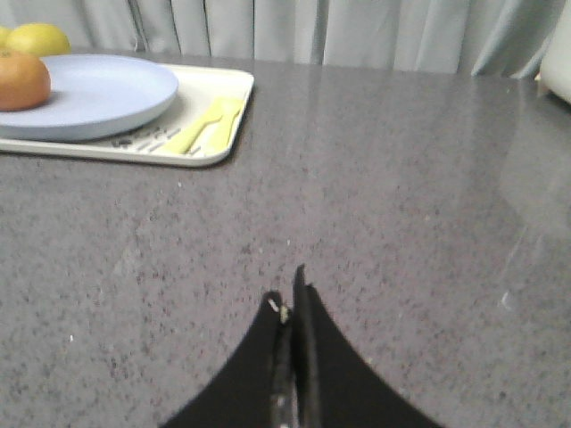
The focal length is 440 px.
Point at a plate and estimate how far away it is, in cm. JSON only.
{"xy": [103, 95], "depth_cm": 54.1}
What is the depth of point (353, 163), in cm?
43.4
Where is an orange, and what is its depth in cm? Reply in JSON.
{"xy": [24, 76], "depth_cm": 45.7}
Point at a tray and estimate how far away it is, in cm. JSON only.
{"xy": [201, 84], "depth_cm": 59.3}
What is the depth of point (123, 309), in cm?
26.3
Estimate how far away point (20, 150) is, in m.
0.402
